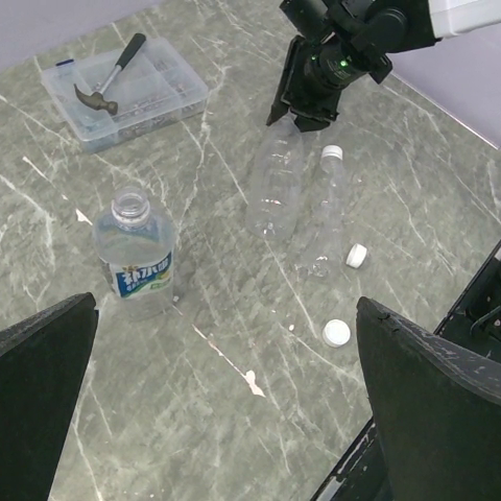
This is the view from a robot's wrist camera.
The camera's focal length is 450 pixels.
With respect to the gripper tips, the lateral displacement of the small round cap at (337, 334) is 11.6 centimeters right.
